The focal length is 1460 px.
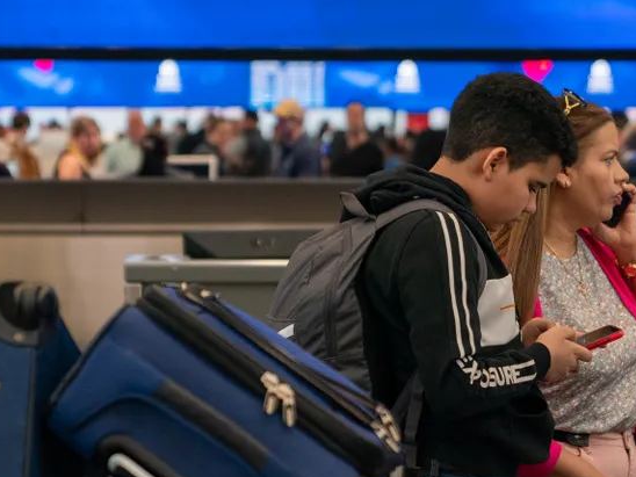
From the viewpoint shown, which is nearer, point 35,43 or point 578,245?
point 578,245

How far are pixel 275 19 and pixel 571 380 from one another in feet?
12.2

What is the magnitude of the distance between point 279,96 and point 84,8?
1.06 meters

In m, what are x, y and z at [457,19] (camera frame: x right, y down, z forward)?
(0.65, -1.02, 6.77)

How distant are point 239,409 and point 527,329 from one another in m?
1.21

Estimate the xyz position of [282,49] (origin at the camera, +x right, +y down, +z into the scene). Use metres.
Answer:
(-0.16, -0.88, 6.78)

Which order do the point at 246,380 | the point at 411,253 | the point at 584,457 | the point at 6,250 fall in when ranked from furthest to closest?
the point at 6,250
the point at 584,457
the point at 411,253
the point at 246,380

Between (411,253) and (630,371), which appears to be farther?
(630,371)

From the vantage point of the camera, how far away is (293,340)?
110 inches

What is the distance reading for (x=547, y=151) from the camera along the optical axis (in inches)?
116

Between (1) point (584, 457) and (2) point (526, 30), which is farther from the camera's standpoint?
(2) point (526, 30)

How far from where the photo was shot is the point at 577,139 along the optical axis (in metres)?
3.43

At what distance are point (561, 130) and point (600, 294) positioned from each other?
69 cm

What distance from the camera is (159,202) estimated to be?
21.6 feet

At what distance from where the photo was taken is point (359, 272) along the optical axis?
279 centimetres

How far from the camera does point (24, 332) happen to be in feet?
6.99

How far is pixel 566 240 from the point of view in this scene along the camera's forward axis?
357 cm

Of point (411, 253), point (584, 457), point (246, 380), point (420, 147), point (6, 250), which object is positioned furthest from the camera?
point (6, 250)

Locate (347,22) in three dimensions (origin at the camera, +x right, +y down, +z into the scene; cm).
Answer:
(14, -100, 677)

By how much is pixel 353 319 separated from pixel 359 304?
0.10 ft

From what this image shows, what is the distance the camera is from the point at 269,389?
81.7 inches

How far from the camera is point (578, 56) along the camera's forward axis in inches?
269

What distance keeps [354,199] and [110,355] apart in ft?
3.17
